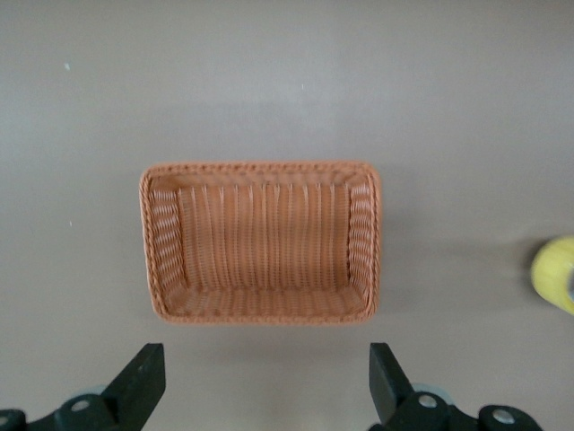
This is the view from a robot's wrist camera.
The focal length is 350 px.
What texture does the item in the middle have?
a woven, wicker-like texture

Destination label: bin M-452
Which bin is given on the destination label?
The destination label gives bin M-452.

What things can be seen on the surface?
a basket and a rounded yellow object

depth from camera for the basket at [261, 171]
Roughly 49 cm from the viewpoint.

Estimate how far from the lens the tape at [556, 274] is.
The depth is 50 cm.

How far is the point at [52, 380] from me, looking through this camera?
Looks like 61 cm.

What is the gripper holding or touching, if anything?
nothing

